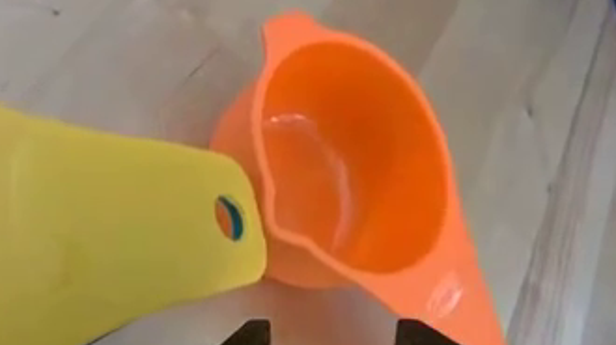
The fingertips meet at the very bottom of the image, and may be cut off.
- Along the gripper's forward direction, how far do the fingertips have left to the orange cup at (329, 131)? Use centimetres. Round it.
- about 10 centimetres
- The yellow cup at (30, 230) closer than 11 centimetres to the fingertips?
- yes
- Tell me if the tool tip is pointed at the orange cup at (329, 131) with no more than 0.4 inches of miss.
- no
